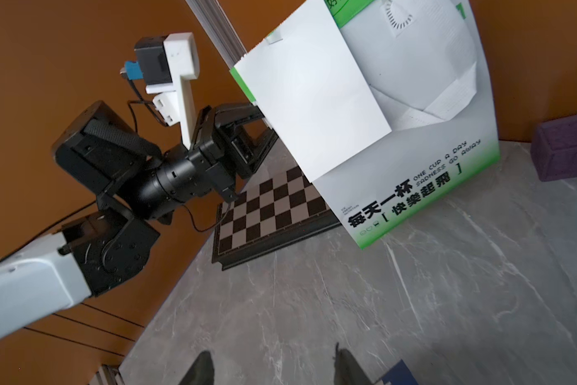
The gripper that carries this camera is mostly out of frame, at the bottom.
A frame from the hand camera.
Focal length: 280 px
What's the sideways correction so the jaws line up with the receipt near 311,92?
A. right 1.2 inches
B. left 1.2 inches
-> A
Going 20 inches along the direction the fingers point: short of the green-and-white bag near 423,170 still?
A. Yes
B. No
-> B
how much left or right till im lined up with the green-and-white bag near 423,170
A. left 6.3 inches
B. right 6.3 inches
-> B
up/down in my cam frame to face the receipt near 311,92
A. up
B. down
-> A
